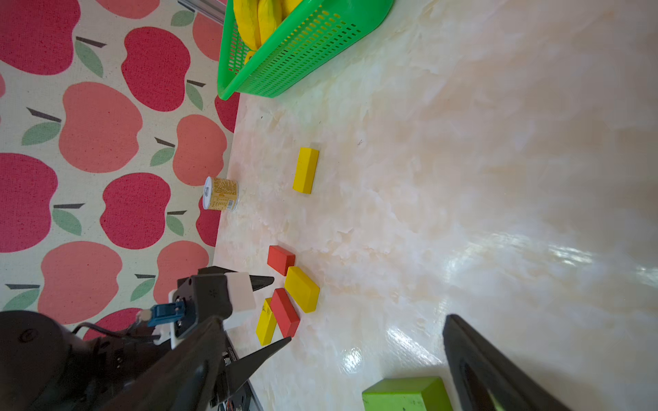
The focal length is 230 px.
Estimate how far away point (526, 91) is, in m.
0.16
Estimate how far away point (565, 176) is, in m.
0.14
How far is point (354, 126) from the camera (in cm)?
28.2
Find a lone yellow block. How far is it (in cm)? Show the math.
Pixel: (305, 170)
Edges: (301, 192), (310, 148)
Size in the image = √((310 - 301)² + (192 - 148)²) = 45 px
Physical size ≈ 6.1 cm
Depth = focal length × physical size / size in the image = 230 × 6.1 / 45 = 31.2 cm
